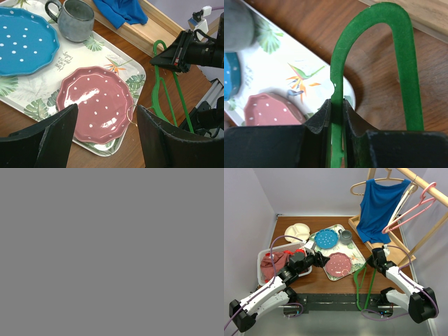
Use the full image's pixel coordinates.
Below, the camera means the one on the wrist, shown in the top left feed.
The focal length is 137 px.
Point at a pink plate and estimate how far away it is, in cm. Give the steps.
Pixel: (95, 103)
Opposite edges: (76, 69), (117, 137)
Size in the image = √((117 - 76)² + (137 - 69)²) = 79 px
Real size ≈ 19.4 cm
Distance from the camera = focal length · real size / size in the image = 137 · 19.4 / 79 = 33.6 cm
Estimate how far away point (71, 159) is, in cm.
28.9
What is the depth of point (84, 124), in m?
0.316
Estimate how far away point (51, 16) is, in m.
0.371
